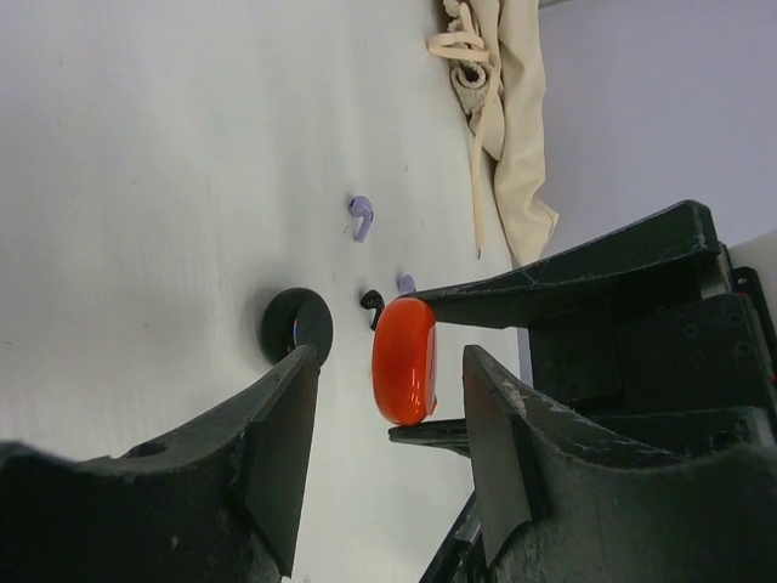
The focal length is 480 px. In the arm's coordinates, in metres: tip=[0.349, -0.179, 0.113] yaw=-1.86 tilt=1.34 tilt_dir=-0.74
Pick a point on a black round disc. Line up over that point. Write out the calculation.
Black round disc: at (298, 316)
Going straight down, the gripper lands at: (165, 360)
Offset right in the picture ≈ 0.063 m
Offset up in the picture ≈ 0.024 m
Picture right, in the arm's axes = (cos(yaw), sin(yaw)) = (cos(-1.86), sin(-1.86)) = (-0.285, -0.958)
Picture up, in the arm's axes = (-sin(yaw), cos(yaw)) = (0.958, -0.285)
Move = offset right × picture right + offset up × picture up = 0.063 × (-0.285, -0.958) + 0.024 × (0.958, -0.285) = (0.005, -0.067) m
New position = tip + move = (0.349, -0.179) + (0.005, -0.067) = (0.354, -0.246) m
Length of the move = √(0.005² + (-0.067)²) = 0.067 m
Already lined up (within 0.02 m)? 0.067 ≥ 0.02, so no
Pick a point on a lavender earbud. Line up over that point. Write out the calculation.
Lavender earbud: at (359, 207)
Going straight down, the gripper lands at: (165, 360)
Offset right in the picture ≈ 0.138 m
Offset up in the picture ≈ 0.111 m
Picture right, in the arm's axes = (cos(yaw), sin(yaw)) = (cos(-1.86), sin(-1.86)) = (-0.285, -0.958)
Picture up, in the arm's axes = (-sin(yaw), cos(yaw)) = (0.958, -0.285)
Move = offset right × picture right + offset up × picture up = 0.138 × (-0.285, -0.958) + 0.111 × (0.958, -0.285) = (0.067, -0.164) m
New position = tip + move = (0.349, -0.179) + (0.067, -0.164) = (0.416, -0.343) m
Length of the move = √(0.067² + (-0.164)²) = 0.177 m
Already lined up (within 0.02 m)? 0.177 ≥ 0.02, so no
